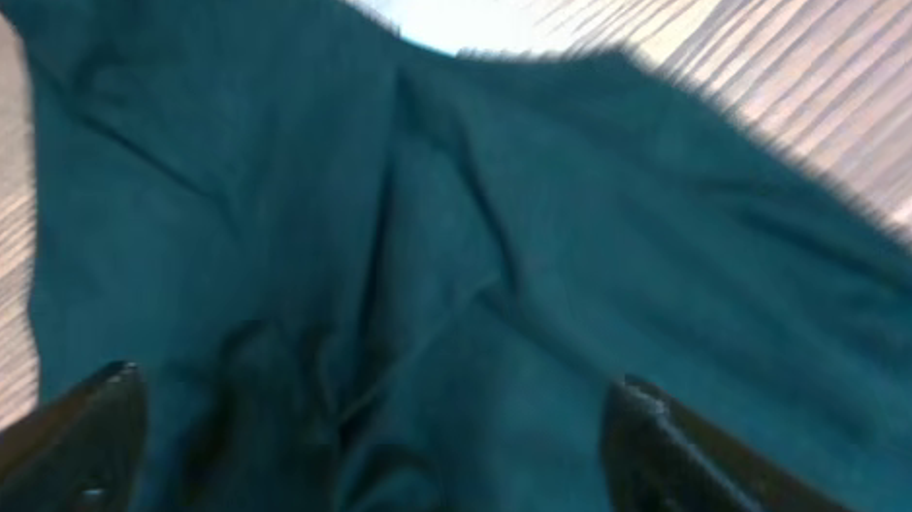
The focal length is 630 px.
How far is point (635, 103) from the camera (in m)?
0.27
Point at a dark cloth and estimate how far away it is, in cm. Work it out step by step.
Position in the image: (387, 237)
Endpoints: (37, 223), (870, 223)
Apparent size = 870 - 37 = 833 px
Physical size ≈ 34.8 cm
Distance from the camera = focal length · physical size / apparent size = 630 · 34.8 / 833 = 26.3 cm
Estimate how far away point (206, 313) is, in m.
0.26
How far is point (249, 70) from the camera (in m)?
0.27
